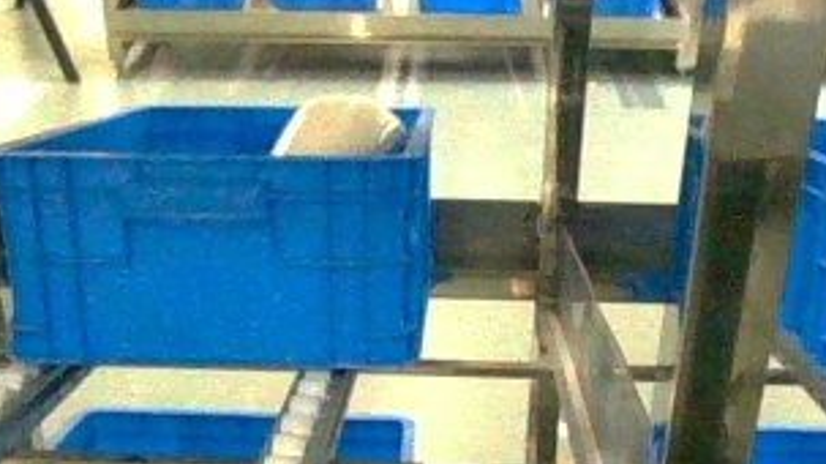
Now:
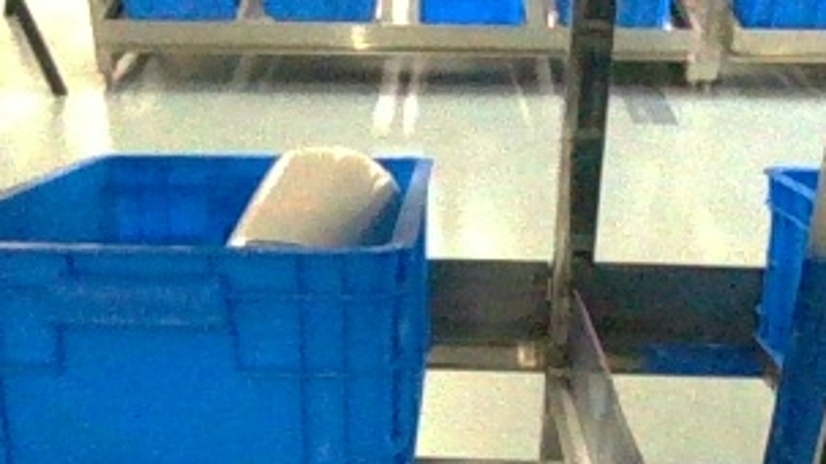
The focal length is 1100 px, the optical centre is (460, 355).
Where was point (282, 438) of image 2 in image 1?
[311, 319]
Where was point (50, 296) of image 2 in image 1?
[121, 197]
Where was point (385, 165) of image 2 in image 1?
[394, 112]
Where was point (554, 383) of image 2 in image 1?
[543, 308]
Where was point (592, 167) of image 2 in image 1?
[574, 127]
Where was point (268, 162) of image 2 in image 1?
[290, 111]
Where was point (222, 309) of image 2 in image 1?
[264, 208]
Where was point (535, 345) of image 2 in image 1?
[527, 277]
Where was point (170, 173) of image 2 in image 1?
[203, 121]
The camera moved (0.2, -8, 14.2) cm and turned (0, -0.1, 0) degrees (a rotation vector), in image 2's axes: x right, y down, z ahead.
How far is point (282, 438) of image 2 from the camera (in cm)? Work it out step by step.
In image 1: (311, 319)
Lens distortion: small
Corrected for the turn = (311, 319) rotated by (0, 0.1, 0) degrees = (313, 319)
Disparity in y = 319 − 438 = -119 px
Pixels from centre = 319 − 355 = -36 px
Depth = (focal length × move down − pixels from centre × move ahead) / disparity = (1100 × (-8) − (-36) × 14.2) / (-119) = (-8800 − (-511.2)) / (-119) = -8288.8 / (-119) = 69.7 cm
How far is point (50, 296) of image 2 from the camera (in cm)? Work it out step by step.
In image 1: (121, 197)
Lens distortion: small
Corrected for the turn = (121, 197) rotated by (0, 0.1, 0) degrees = (123, 197)
Disparity in y = 197 − 296 = -99 px
Pixels from centre = 197 − 355 = -158 px
Depth = (focal length × move down − pixels from centre × move ahead) / disparity = (1100 × (-8) − (-158) × 14.2) / (-99) = (-8800 − (-2243.6)) / (-99) = -6556.4 / (-99) = 66.2 cm
